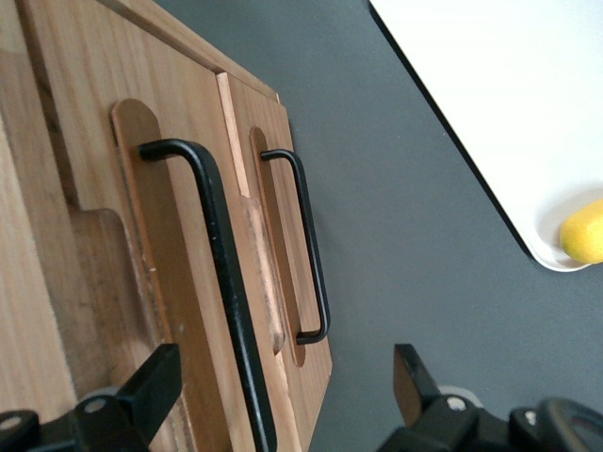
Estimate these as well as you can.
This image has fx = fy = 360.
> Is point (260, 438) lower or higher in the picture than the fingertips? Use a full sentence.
Point (260, 438) is lower in the picture.
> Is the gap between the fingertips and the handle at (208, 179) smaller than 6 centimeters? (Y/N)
N
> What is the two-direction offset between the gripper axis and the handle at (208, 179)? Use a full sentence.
The alignment correction needed for the handle at (208, 179) in the gripper's frame is 3.2 centimeters left and 7.3 centimeters up.
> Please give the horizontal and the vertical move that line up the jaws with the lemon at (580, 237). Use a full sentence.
In the wrist camera view, aligning the jaws with the lemon at (580, 237) takes a move of 26.3 centimeters right and 2.0 centimeters up.
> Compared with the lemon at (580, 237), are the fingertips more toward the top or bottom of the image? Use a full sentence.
The fingertips are closer to the bottom edge than the lemon at (580, 237).
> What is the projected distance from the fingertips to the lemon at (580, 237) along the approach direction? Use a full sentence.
The forward offset of the lemon at (580, 237) from the gripper's fingertips along the gripper's axis is 18.4 centimeters.
